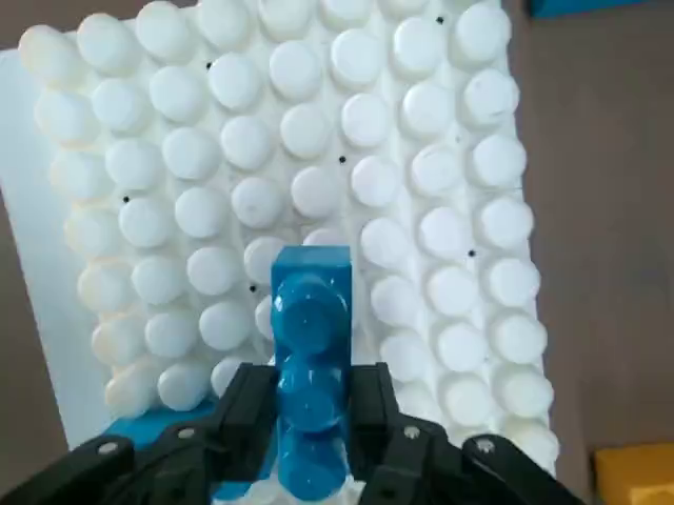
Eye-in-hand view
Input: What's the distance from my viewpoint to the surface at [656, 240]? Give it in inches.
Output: 9.5 inches
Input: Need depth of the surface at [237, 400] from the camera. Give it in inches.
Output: 4.7 inches
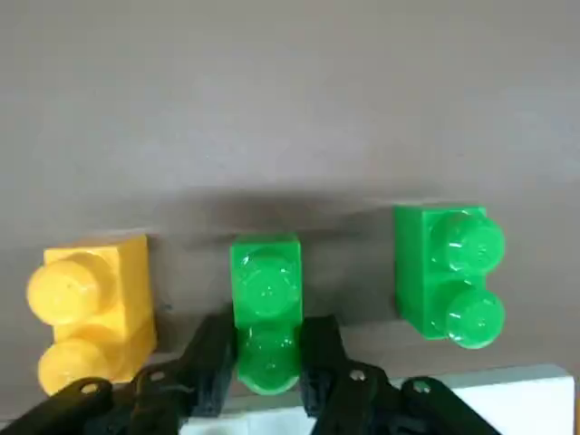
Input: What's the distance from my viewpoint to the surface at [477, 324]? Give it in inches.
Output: 5.9 inches
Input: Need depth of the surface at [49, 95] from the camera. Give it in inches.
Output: 6.9 inches
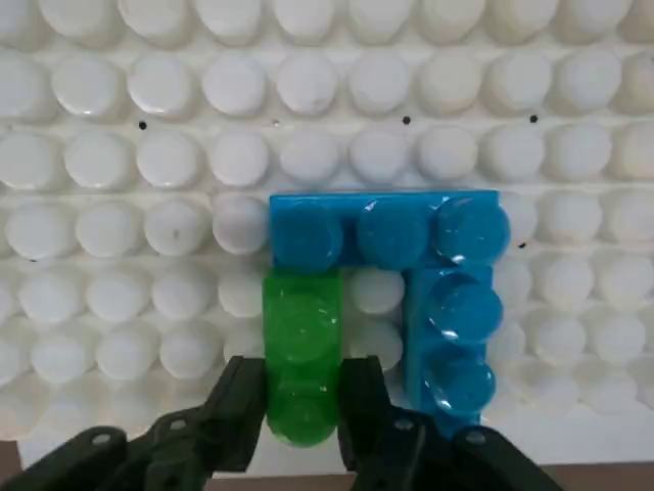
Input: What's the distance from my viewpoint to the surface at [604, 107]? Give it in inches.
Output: 7.2 inches
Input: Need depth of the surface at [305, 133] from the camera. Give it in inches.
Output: 6.9 inches
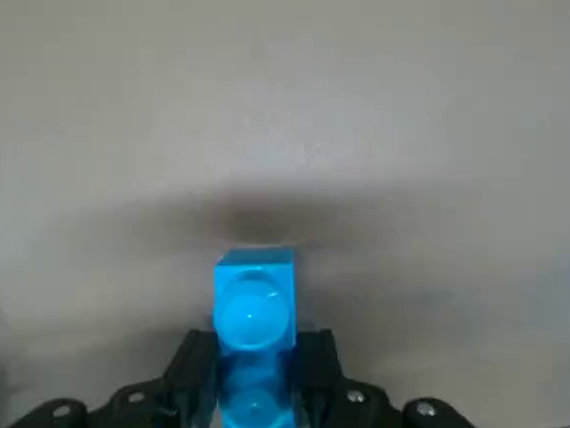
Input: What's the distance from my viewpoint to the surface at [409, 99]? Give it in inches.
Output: 7.3 inches
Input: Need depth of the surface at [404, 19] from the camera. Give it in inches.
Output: 7.2 inches
